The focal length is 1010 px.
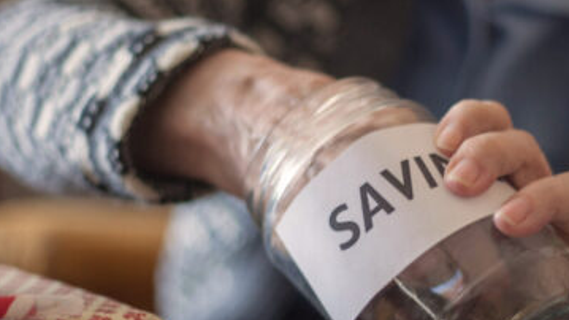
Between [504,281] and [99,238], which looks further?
[99,238]

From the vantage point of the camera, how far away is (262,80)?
49 centimetres

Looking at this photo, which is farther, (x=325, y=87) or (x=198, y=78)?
(x=198, y=78)

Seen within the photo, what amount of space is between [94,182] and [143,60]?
0.08 metres

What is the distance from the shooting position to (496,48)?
845 millimetres

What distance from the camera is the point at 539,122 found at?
0.83 metres

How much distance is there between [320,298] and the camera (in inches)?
14.3

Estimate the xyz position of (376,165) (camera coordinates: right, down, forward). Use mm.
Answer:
(33, 2, 359)

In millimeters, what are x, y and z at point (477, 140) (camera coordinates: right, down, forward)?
(72, -7, 371)

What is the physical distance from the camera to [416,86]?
0.87 m

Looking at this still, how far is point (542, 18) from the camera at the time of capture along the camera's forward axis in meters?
0.83

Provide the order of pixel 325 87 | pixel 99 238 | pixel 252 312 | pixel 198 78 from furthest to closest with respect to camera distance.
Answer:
pixel 99 238 → pixel 252 312 → pixel 198 78 → pixel 325 87

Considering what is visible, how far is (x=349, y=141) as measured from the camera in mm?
377

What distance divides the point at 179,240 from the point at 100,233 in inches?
18.3

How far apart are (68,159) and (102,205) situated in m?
1.52

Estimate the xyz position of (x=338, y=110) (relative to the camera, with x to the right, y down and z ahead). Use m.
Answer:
(0.02, -0.02, 0.40)

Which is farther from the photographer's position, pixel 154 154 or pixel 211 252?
pixel 211 252

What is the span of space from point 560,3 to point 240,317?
14.3 inches

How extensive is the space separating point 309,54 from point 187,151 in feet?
1.20

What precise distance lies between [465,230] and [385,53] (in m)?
0.51

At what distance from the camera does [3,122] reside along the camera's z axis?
0.64m

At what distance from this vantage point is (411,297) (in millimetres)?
344

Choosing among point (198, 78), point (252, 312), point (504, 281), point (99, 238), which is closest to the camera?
point (504, 281)
